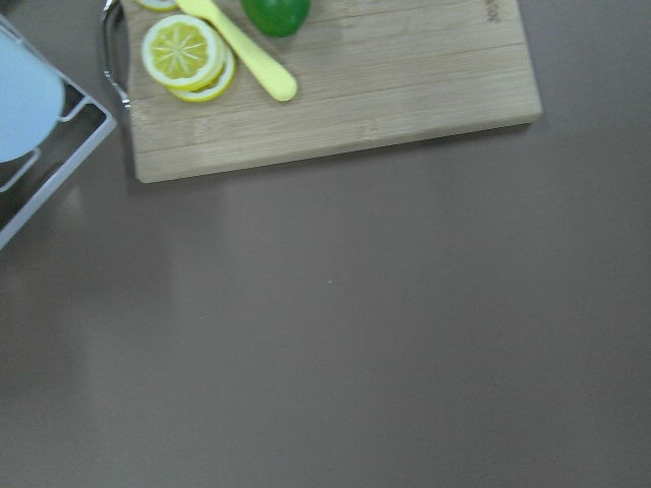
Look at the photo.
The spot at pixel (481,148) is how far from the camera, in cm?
Around 39.3 cm.
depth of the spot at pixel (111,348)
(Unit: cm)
About 35.8 cm from the camera.
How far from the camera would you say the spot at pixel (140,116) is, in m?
It's 0.372 m away.
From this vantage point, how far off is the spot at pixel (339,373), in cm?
It's 36.2 cm away.
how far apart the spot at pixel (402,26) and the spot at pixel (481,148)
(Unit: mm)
Around 120 mm, point to point.
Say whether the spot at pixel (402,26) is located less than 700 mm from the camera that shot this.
yes
